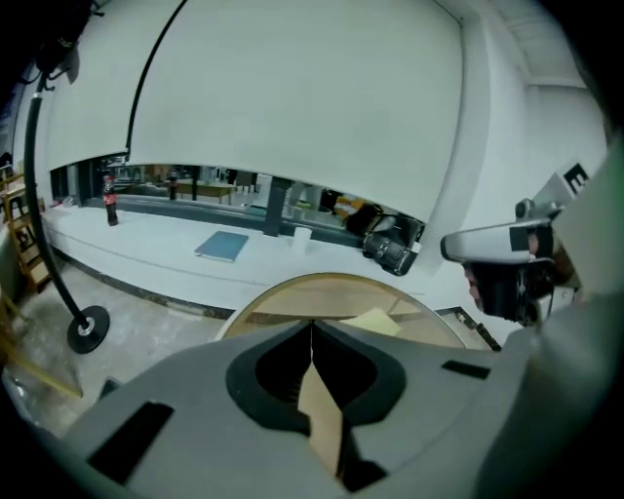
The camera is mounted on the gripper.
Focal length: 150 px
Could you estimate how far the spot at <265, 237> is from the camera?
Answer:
~27.6 inches.
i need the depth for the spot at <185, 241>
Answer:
~19.4 inches.
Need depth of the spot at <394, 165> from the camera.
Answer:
~23.5 inches.
